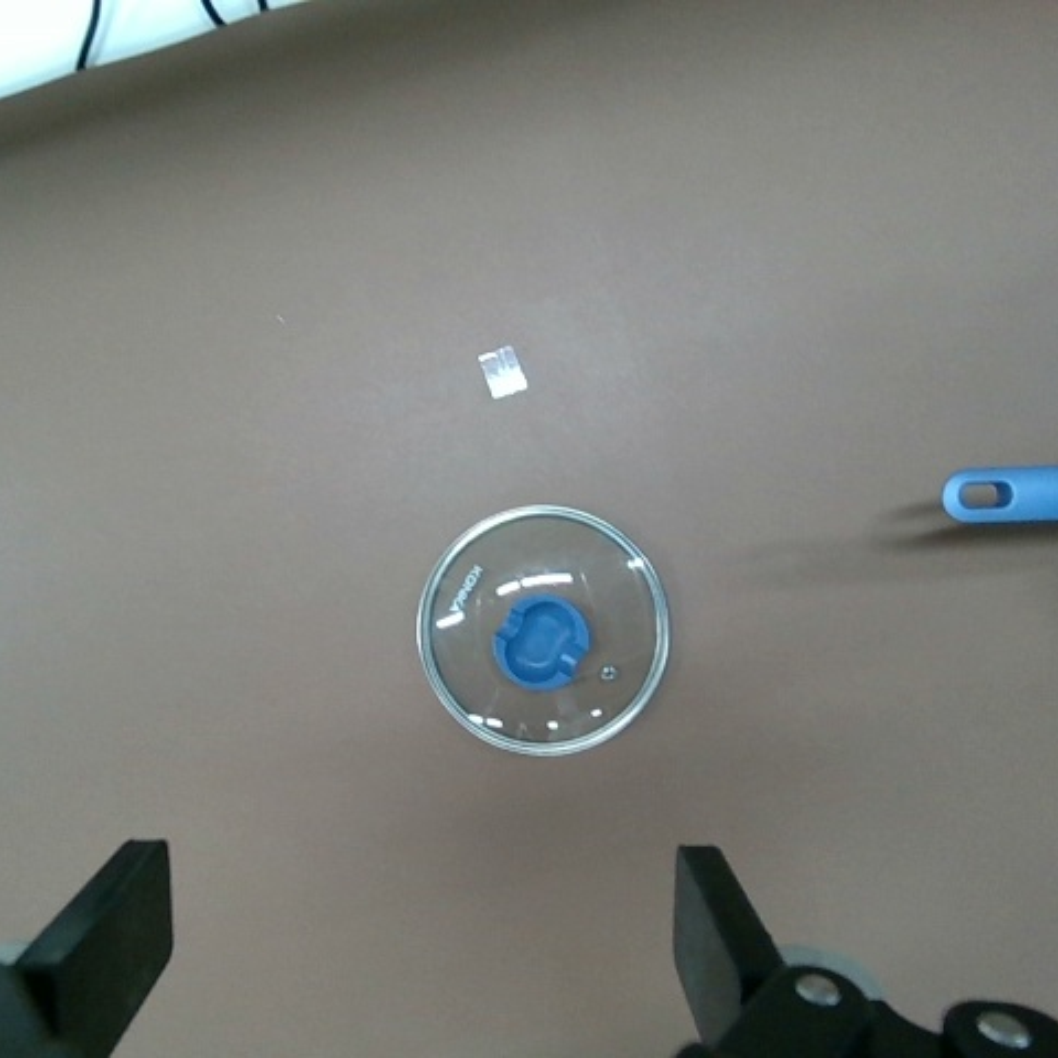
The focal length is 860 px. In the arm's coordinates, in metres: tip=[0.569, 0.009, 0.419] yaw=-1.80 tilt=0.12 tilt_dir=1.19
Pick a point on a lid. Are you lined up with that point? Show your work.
Lid: pixel (543, 633)
Where the gripper would land: (538, 585)
Gap right in the picture ≈ 0.004 m
Gap up in the picture ≈ -0.028 m
Picture right, in the arm's axes = (cos(yaw), sin(yaw)) = (cos(-1.80), sin(-1.80)) = (-0.227, -0.974)
Picture up, in the arm's axes = (-sin(yaw), cos(yaw)) = (0.974, -0.227)
Move = gap right × picture right + gap up × picture up = 0.004 × (-0.227, -0.974) + (-0.028) × (0.974, -0.227) = (-0.028, 0.002) m
Target = tip + move = (0.569, 0.009) + (-0.028, 0.002) = (0.541, 0.011) m
Distance to move = √((-0.028)² + 0.002²) = 0.028 m
Lined up (within 0.02 m)? 0.028 ≥ 0.02, so no
